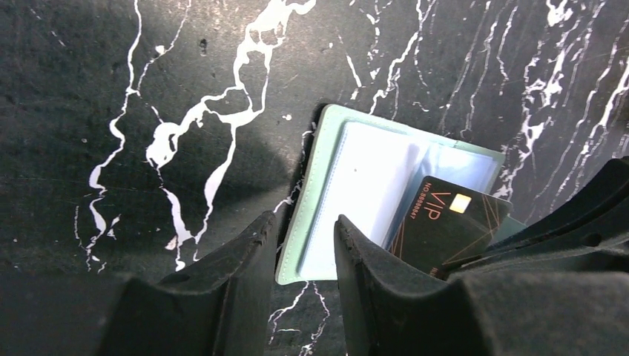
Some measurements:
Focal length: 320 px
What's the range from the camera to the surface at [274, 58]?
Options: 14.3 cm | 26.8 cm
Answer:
14.3 cm
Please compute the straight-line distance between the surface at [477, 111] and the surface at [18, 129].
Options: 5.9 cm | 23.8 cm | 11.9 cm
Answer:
23.8 cm
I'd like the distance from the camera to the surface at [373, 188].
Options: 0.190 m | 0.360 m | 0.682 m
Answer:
0.190 m
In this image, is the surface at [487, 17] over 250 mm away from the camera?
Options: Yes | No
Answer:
No
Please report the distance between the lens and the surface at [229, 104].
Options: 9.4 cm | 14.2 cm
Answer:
14.2 cm
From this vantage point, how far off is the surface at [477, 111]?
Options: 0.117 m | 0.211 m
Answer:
0.211 m
